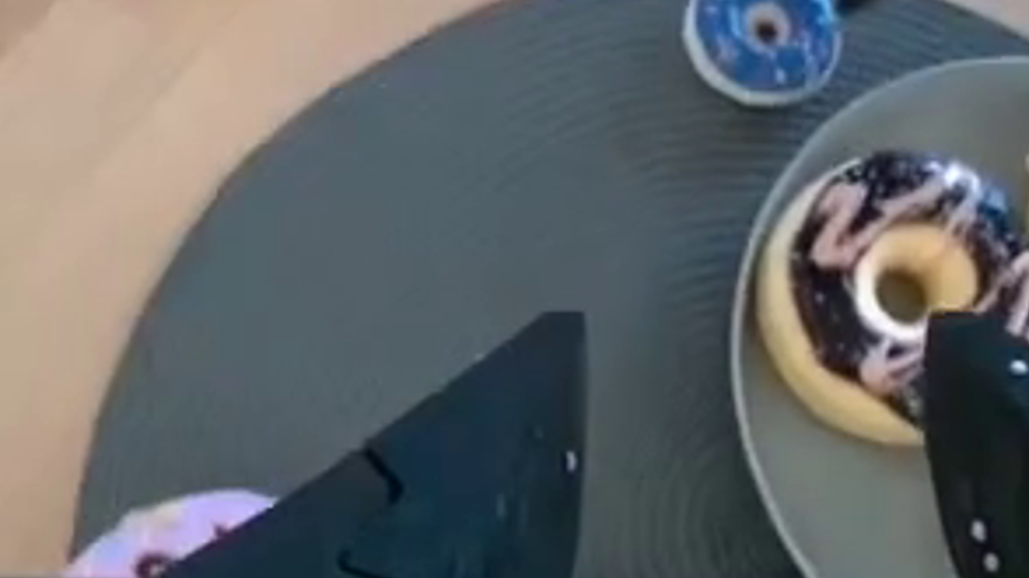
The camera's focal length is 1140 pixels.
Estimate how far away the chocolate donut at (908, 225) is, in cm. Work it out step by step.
Actual size ~ 8.2 cm
Edge pixels: (786, 374), (1007, 202)
Apparent size = sqrt((1007 - 786)**2 + (374 - 202)**2) = 280 px
Distance from the camera = focal length * actual size / apparent size = 1140 * 8.2 / 280 = 33.4 cm
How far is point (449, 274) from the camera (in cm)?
33.1
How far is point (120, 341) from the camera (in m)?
0.314
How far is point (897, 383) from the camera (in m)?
0.298
